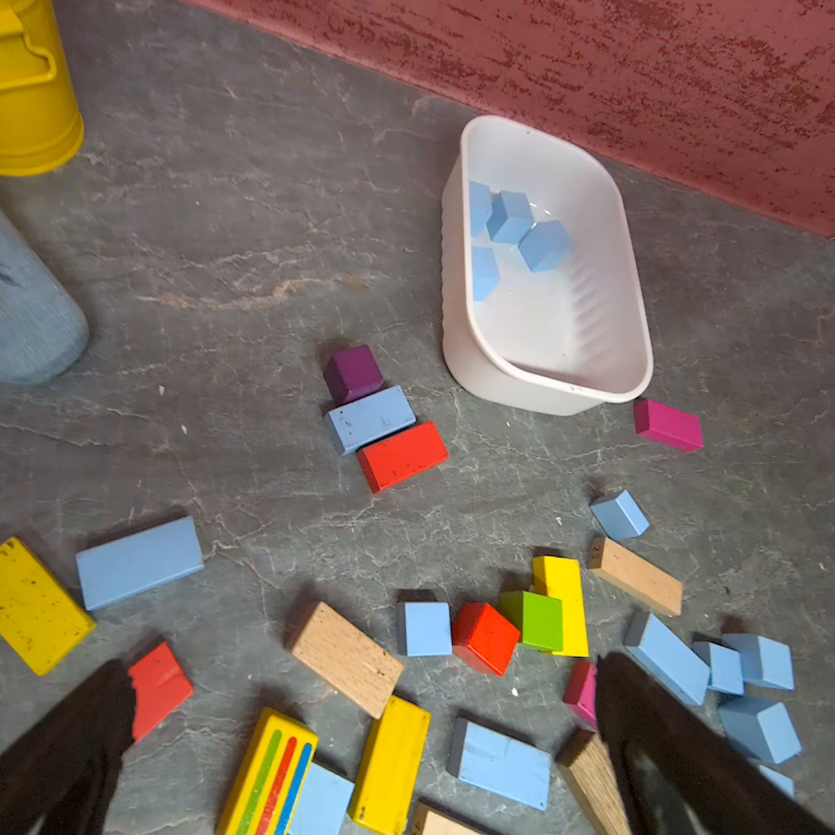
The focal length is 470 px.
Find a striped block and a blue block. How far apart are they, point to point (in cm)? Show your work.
Striped block: pixel (266, 792), depth ≈ 22.8 cm
Blue block: pixel (136, 563), depth ≈ 25.5 cm
Difference across the image ≈ 12.3 cm
Depth difference = 25.5 - 22.8 = 2.7 cm
Straight-line distance = sqrt(difference across the image^2 + depth difference^2) = sqrt(12.3^2 + 2.7^2) = 12.6 cm
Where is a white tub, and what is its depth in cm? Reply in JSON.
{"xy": [548, 349], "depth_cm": 42.5}
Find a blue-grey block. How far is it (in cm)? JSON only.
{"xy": [655, 648], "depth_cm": 34.0}
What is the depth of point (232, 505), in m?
0.296
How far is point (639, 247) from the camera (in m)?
0.525
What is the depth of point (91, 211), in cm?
33.5
